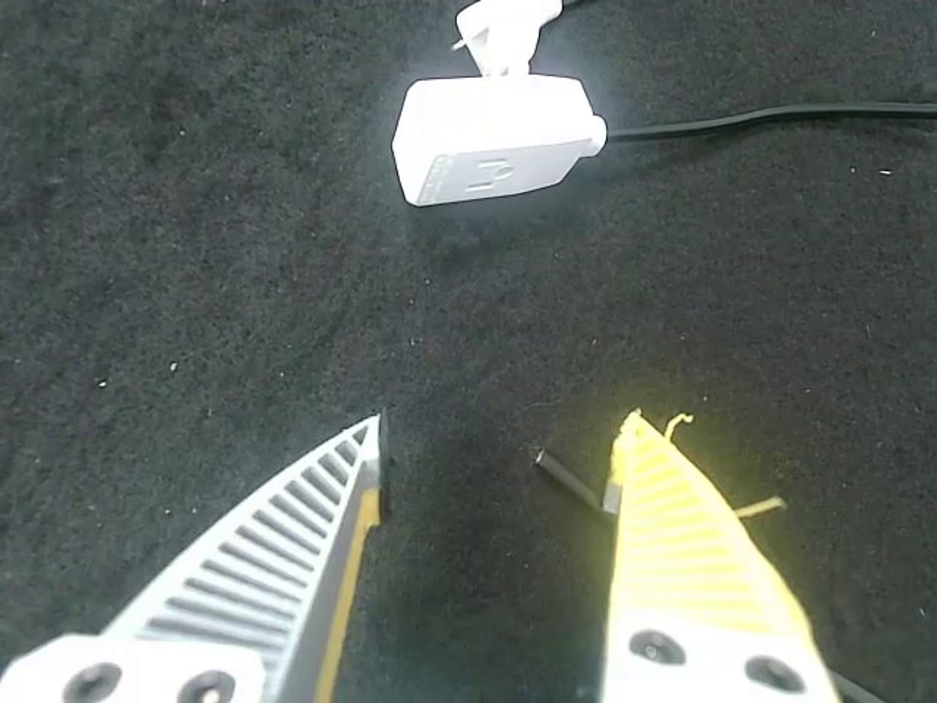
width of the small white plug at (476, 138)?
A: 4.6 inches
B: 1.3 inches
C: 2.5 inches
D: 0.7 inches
B
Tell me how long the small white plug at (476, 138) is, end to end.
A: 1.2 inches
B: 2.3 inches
B
